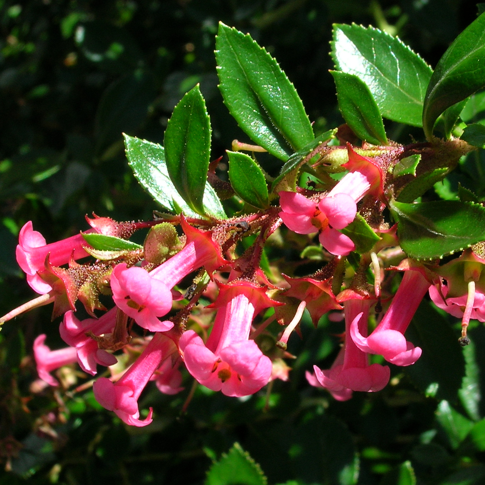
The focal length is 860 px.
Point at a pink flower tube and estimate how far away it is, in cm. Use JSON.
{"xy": [162, 280], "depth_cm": 13.4}
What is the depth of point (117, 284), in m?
0.128
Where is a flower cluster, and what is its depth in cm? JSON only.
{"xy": [239, 297], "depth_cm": 13.7}
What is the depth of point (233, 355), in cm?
12.6
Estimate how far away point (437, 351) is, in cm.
17.5
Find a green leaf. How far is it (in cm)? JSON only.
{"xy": [260, 95], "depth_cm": 15.5}
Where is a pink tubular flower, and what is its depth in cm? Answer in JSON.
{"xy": [230, 344], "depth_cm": 13.0}
